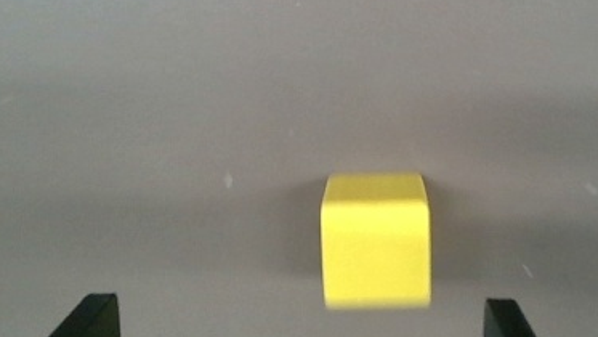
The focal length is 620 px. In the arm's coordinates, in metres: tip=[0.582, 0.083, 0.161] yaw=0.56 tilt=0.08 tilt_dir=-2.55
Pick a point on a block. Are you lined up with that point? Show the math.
Block: pixel (374, 214)
Going straight down, the gripper lands at: (351, 161)
Error right in the image ~ 0.014 m
Error up in the image ~ -0.011 m
Image right, in the arm's axes = (cos(yaw), sin(yaw)) = (cos(0.56), sin(0.56)) = (0.847, 0.531)
Image up, in the arm's axes = (-sin(yaw), cos(yaw)) = (-0.531, 0.847)
Move = error right * image right + error up * image up = 0.014 * (0.847, 0.531) + (-0.011) * (-0.531, 0.847) = (0.018, -0.002) m
Goal = tip + move = (0.582, 0.083) + (0.018, -0.002) = (0.600, 0.081) m
Length of the move = sqrt(0.018**2 + (-0.002)**2) = 0.018 m
Lined up (within 0.02 m)? 0.018 < 0.02, so yes
